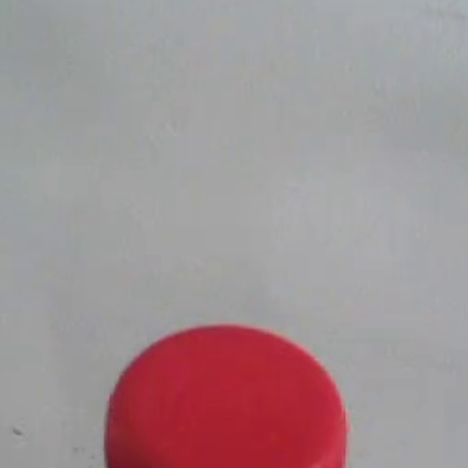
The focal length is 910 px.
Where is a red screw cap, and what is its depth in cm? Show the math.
Position in the image: (225, 448)
Edge pixels: (106, 454), (346, 454)
Span in the image = 346 − 106 = 240 px
True span ≈ 2.9 cm
Depth = focal length × true span / span in the image = 910 × 2.9 / 240 = 11.0 cm
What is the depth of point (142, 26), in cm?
20.6
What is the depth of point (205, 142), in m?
0.22
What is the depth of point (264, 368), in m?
0.12
